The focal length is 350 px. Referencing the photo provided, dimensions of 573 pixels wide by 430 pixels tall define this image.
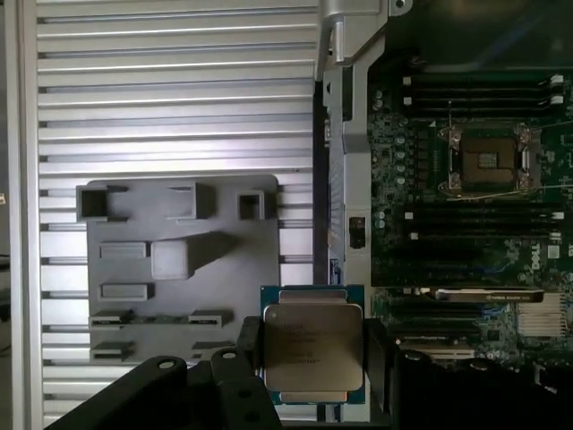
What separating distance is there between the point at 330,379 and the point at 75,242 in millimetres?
377

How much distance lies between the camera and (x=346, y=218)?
22.1cm

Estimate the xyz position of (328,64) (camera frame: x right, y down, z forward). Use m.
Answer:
(0.035, -0.129, 0.293)

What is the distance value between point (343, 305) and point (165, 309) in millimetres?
309

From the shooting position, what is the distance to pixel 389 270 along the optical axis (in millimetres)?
370

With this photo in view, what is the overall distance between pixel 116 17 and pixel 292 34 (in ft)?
0.671

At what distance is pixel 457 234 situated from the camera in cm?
36.1

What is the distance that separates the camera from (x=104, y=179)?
40.3 centimetres

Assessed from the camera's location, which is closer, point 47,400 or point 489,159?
point 489,159

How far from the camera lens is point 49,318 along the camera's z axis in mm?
407

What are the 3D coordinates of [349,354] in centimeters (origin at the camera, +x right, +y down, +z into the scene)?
(2.5, 5.2, 13.5)

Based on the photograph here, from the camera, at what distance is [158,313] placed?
39.4 centimetres

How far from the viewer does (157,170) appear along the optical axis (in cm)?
39.9

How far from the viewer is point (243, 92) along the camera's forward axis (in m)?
0.394

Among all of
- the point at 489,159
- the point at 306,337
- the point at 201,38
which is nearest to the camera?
the point at 306,337

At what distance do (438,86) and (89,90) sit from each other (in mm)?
388

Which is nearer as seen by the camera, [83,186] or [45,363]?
[83,186]

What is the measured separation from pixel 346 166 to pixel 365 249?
0.053 m

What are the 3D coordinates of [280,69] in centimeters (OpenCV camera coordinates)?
(-0.6, -16.6, 39.0)

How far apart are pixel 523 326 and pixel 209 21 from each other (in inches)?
18.48

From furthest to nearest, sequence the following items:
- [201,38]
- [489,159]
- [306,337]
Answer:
[201,38] > [489,159] > [306,337]

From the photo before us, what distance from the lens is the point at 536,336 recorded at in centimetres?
35.6
